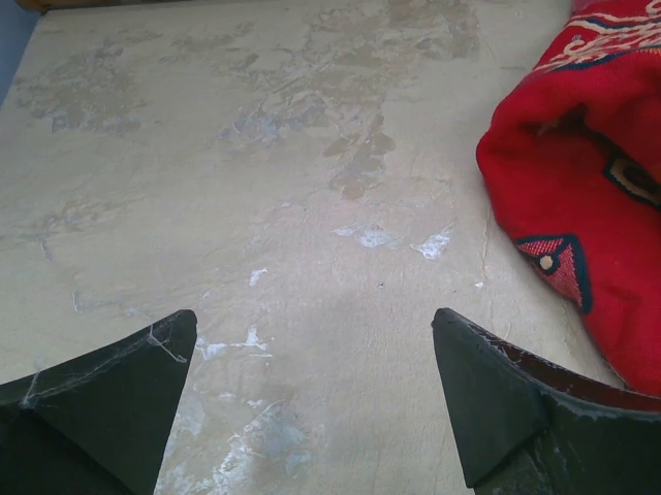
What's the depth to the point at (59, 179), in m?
about 0.288 m
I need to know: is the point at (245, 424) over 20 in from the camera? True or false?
false
